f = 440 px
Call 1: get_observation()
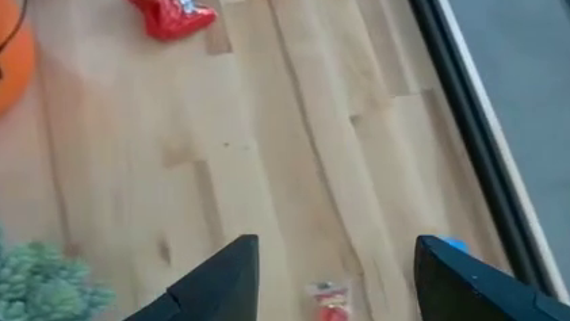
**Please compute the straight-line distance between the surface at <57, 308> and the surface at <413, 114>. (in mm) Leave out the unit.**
318

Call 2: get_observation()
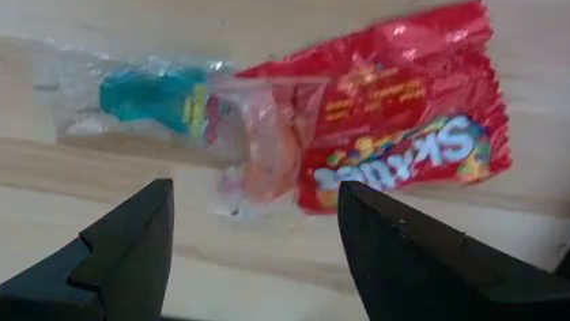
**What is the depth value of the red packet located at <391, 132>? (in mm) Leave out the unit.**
154

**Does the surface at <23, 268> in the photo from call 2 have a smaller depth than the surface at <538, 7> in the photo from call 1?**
Yes

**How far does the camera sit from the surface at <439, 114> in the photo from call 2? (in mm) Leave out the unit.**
152

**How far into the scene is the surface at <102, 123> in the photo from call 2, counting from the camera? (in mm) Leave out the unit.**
162

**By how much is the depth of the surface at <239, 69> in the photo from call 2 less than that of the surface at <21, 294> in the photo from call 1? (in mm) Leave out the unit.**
74

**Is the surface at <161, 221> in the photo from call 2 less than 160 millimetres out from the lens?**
Yes

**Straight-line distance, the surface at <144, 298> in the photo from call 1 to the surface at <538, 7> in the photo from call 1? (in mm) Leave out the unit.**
1698

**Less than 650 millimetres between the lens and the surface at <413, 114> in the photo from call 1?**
Yes

